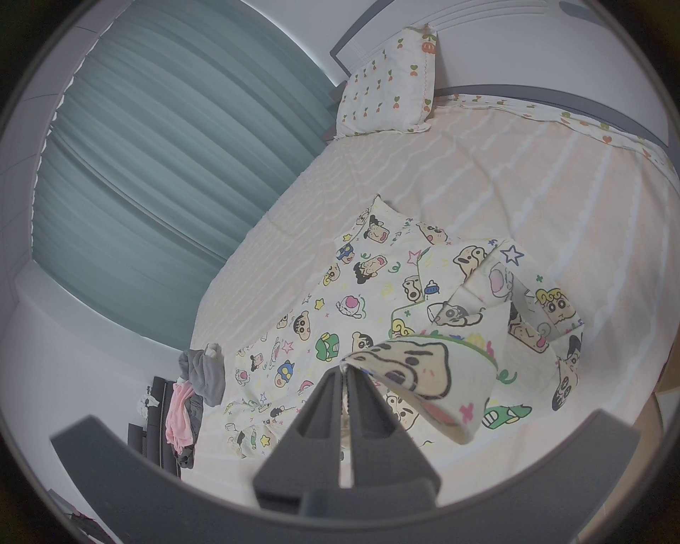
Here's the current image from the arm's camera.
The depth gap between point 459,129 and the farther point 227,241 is forty-three inches.
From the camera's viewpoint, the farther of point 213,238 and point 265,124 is point 213,238.
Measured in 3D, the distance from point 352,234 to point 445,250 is eight inches.
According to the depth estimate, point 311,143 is fifty inches from the camera.
